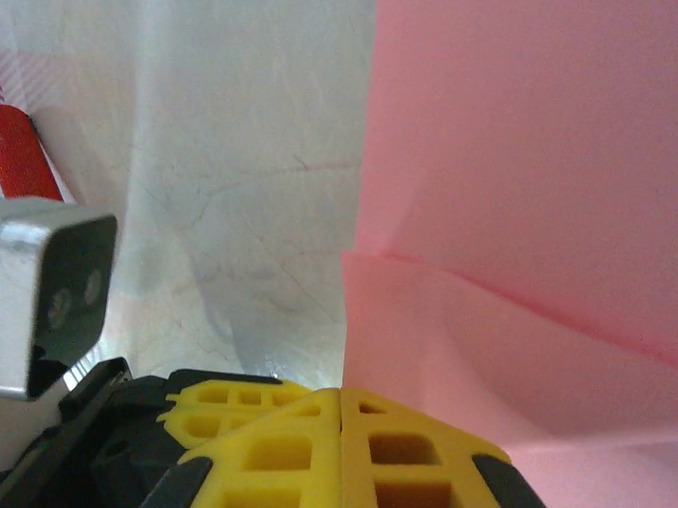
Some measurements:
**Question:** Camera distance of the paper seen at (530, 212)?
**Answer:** 3.4in

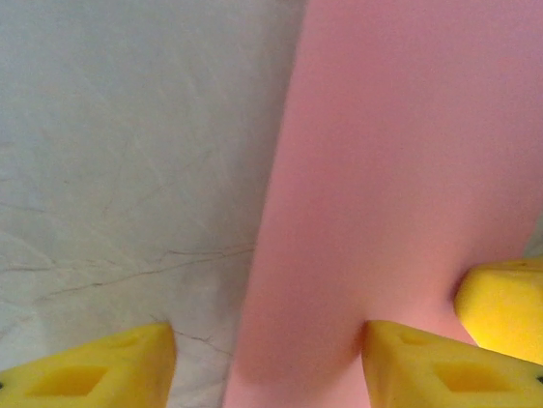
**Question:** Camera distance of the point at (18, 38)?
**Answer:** 2.5in

